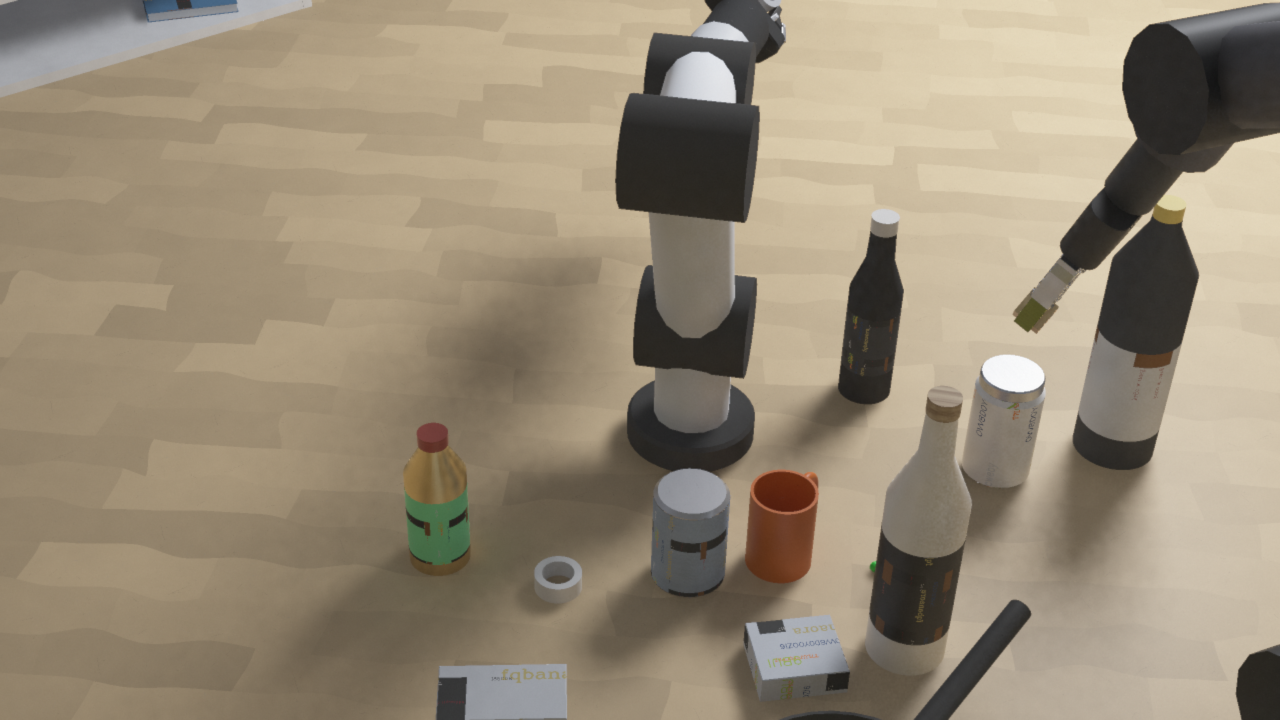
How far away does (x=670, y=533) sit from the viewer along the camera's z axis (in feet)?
5.304

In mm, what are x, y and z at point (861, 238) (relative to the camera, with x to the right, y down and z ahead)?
(289, -158, 2207)

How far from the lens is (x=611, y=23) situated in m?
2.712

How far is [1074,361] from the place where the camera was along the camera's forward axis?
78.63 inches

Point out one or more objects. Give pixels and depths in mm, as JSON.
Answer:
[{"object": "box", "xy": [795, 658], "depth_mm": 1562}, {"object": "can", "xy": [689, 532], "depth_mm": 1608}]

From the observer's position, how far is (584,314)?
2053mm

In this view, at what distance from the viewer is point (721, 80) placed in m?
1.764

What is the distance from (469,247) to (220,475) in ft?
1.674

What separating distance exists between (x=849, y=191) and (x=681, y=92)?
0.706 metres

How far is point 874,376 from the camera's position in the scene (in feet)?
6.228

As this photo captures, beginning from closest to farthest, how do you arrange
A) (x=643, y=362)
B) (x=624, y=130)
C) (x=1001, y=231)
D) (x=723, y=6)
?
(x=624, y=130)
(x=643, y=362)
(x=723, y=6)
(x=1001, y=231)

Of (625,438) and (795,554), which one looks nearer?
(795,554)

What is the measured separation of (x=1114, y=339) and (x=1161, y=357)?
2.01 inches

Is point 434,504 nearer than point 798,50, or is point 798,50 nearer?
point 434,504

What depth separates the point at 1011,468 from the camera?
70.27 inches

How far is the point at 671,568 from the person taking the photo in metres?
1.642

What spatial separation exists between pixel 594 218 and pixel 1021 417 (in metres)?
0.709

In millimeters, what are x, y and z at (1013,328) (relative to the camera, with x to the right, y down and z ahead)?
(452, -38, 2049)
